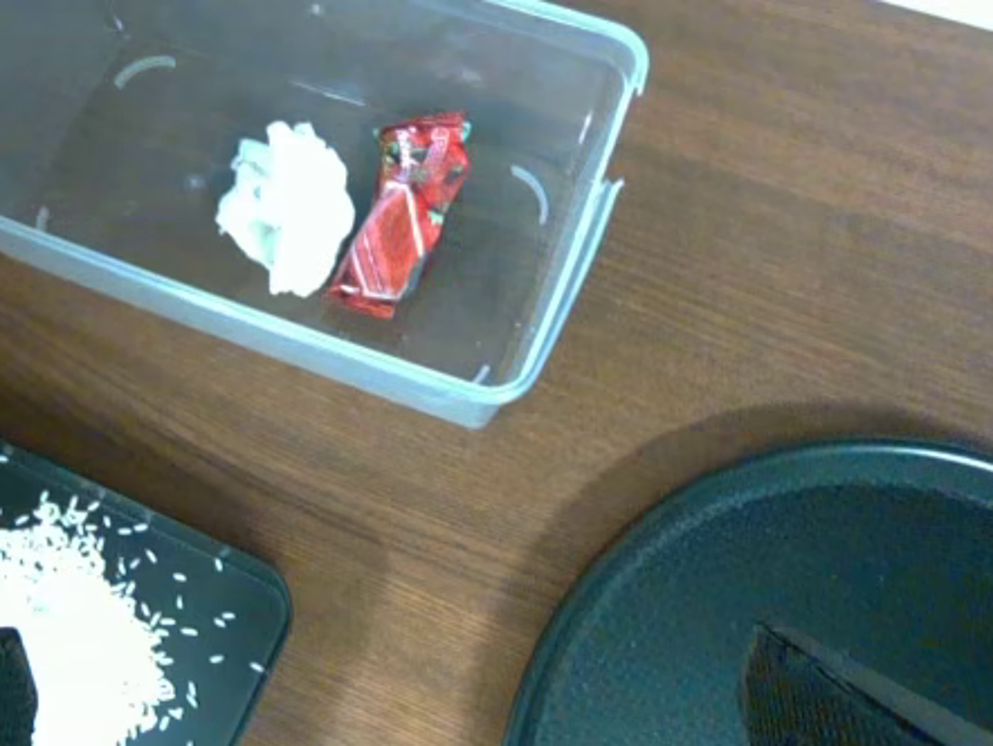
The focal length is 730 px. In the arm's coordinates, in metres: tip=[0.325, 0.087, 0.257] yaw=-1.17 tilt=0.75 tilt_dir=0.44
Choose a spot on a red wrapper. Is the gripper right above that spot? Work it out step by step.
Red wrapper: at (423, 144)
Going straight down, the gripper lands at: (412, 639)
Offset right in the image ≈ 0.008 m
Offset up in the image ≈ 0.254 m
Image right, in the arm's axes = (cos(yaw), sin(yaw)) = (cos(-1.17), sin(-1.17)) = (0.390, -0.921)
Image up, in the arm's axes = (-sin(yaw), cos(yaw)) = (0.921, 0.390)
Move = offset right × image right + offset up × image up = 0.008 × (0.390, -0.921) + 0.254 × (0.921, 0.390) = (0.237, 0.092) m
Target = tip + move = (0.325, 0.087) + (0.237, 0.092) = (0.562, 0.179) m
Length of the move = √(0.237² + 0.092²) = 0.254 m
Lined up (within 0.02 m)? 0.254 ≥ 0.02, so no
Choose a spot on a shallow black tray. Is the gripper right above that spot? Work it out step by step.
Shallow black tray: at (913, 549)
Going straight down, the gripper lands at: (412, 639)
Offset right in the image ≈ 0.242 m
Offset up in the image ≈ 0.042 m
Image right, in the arm's axes = (cos(yaw), sin(yaw)) = (cos(-1.17), sin(-1.17)) = (0.390, -0.921)
Image up, in the arm's axes = (-sin(yaw), cos(yaw)) = (0.921, 0.390)
Move = offset right × image right + offset up × image up = 0.242 × (0.390, -0.921) + 0.042 × (0.921, 0.390) = (0.133, -0.207) m
Target = tip + move = (0.325, 0.087) + (0.133, -0.207) = (0.458, -0.120) m
Length of the move = √(0.133² + (-0.207)²) = 0.246 m
Lined up (within 0.02 m)? 0.246 ≥ 0.02, so no
